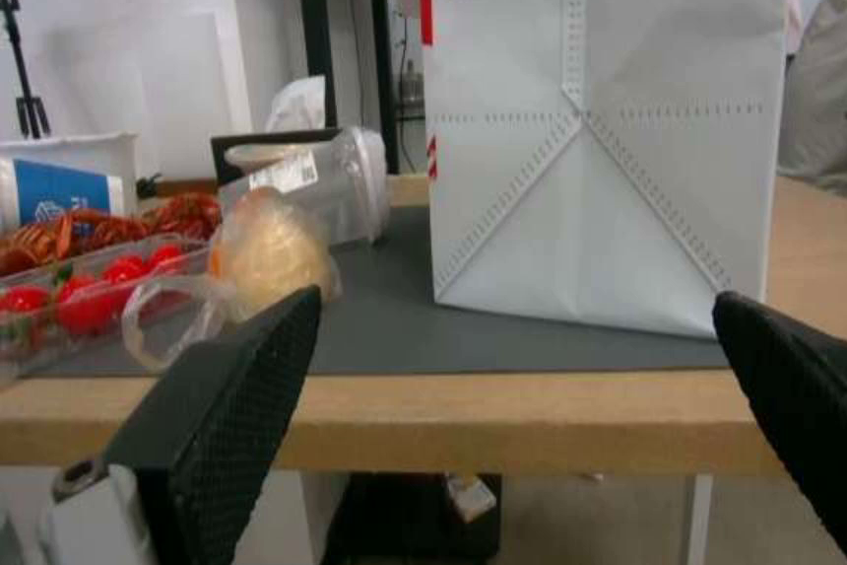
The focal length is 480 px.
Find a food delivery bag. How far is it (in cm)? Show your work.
Pixel: (602, 122)
Endpoints: (426, 130), (778, 130)
Apparent size = 778 - 426 = 352 px
Real size ≈ 18.4 cm
Depth = focal length * real size / apparent size = 480 * 18.4 / 352 = 25.1 cm
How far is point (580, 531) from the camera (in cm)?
121.0
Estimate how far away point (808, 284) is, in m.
0.280
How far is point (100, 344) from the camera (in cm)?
29.9
